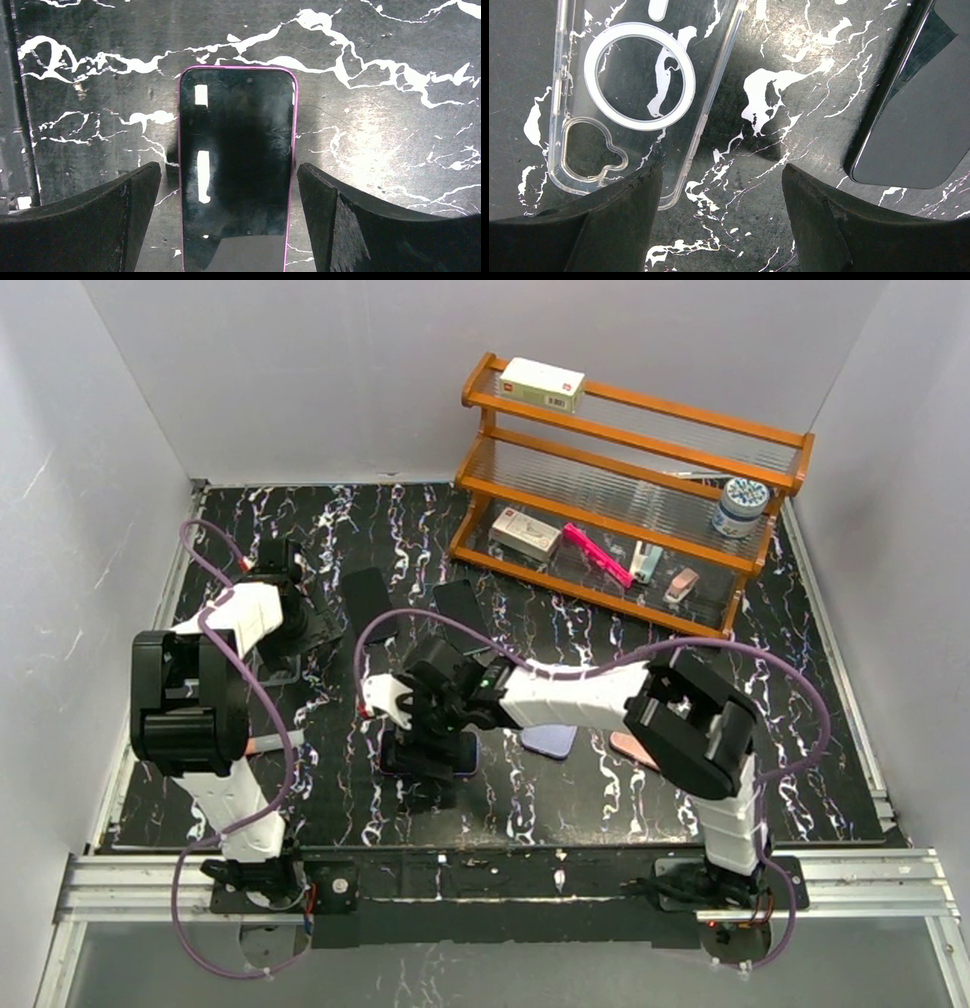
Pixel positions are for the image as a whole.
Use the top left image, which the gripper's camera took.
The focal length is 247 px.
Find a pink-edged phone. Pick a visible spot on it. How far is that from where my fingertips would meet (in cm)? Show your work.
Where the fingertips would meet: at (228, 167), depth ≈ 14.9 cm
Pink-edged phone: at (235, 170), depth ≈ 16.3 cm
Ahead = object depth − fingertip depth = 16.3 − 14.9 = 1.4 cm
Right of the fingertips ≈ 0.4 cm
Down from the fingertips ≈ 0.3 cm
Distance = √(ahead² + right² + down²) = √(1.4² + 0.4² + 0.3²) = 1.5 cm
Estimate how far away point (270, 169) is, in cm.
16.2
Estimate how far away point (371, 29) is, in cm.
14.5
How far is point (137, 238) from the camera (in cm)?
11.7
